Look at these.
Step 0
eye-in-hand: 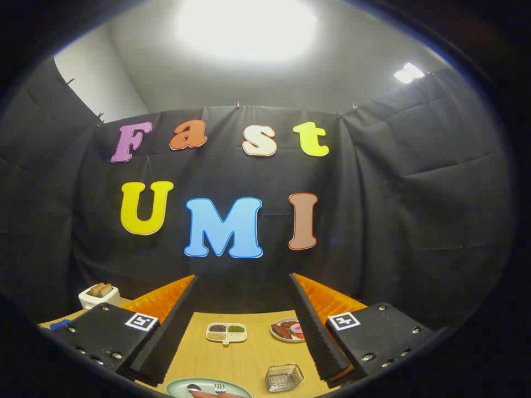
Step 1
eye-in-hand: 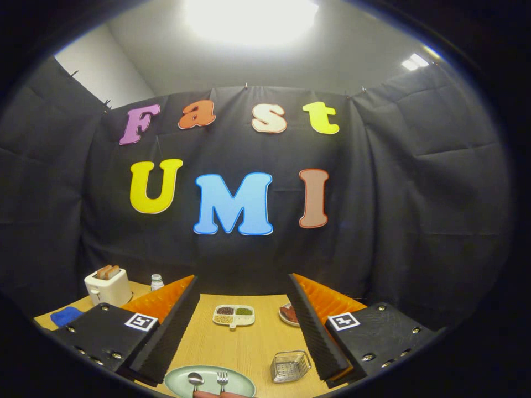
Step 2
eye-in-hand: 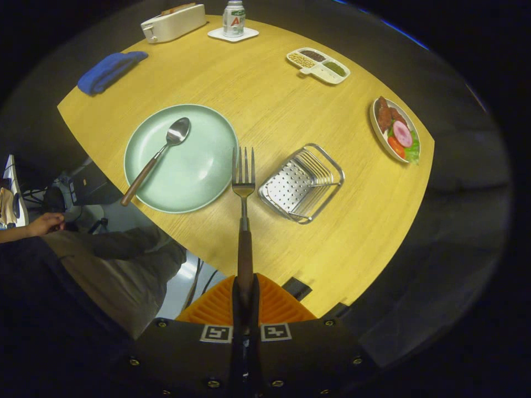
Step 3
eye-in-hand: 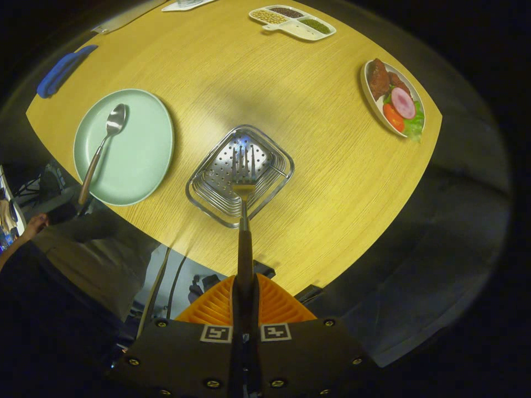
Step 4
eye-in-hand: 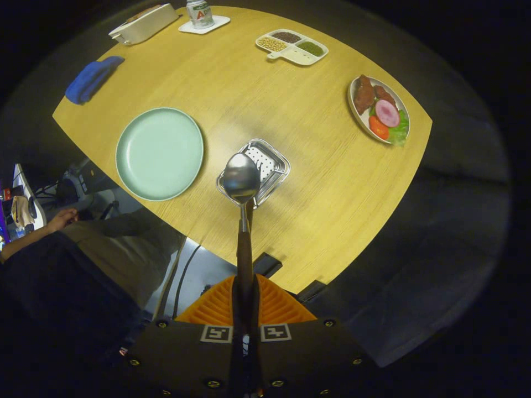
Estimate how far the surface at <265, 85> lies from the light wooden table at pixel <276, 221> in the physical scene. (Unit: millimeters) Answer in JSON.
{"estimate_mm": 332}
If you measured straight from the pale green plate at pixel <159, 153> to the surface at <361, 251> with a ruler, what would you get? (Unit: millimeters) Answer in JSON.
{"estimate_mm": 538}
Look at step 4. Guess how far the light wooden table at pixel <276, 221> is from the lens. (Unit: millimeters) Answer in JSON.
{"estimate_mm": 374}
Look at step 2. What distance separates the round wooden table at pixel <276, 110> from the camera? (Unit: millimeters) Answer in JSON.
{"estimate_mm": 319}
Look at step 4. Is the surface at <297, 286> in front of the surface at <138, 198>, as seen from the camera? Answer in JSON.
{"estimate": false}
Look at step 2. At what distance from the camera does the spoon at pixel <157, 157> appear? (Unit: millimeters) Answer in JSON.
{"estimate_mm": 264}
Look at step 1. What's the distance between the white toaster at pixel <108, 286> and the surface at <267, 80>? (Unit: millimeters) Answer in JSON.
{"estimate_mm": 2388}
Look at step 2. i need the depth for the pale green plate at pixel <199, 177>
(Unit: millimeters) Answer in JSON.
{"estimate_mm": 296}
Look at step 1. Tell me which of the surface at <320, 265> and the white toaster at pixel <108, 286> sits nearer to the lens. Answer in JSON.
{"estimate": "white toaster at pixel <108, 286>"}
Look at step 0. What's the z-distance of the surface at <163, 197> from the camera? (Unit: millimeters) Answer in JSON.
{"estimate_mm": 678}
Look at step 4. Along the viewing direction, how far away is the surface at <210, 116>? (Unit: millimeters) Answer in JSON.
{"estimate_mm": 319}
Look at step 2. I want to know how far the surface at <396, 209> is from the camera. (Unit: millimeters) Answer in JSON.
{"estimate_mm": 349}
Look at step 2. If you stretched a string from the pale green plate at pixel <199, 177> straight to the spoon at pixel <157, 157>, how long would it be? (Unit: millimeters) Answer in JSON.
{"estimate_mm": 86}
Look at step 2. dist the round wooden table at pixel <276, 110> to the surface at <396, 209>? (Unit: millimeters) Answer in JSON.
{"estimate_mm": 366}
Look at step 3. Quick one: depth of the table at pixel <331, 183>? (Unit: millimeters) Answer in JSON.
{"estimate_mm": 291}
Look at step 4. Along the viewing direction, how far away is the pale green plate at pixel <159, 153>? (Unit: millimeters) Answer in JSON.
{"estimate_mm": 319}
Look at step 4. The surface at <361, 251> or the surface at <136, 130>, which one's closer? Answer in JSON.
{"estimate": "surface at <136, 130>"}
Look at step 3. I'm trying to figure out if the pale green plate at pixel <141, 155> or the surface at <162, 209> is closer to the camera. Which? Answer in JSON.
{"estimate": "pale green plate at pixel <141, 155>"}
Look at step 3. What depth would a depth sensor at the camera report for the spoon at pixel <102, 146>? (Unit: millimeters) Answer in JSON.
{"estimate_mm": 201}
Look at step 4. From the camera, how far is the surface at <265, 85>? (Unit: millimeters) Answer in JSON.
{"estimate_mm": 308}
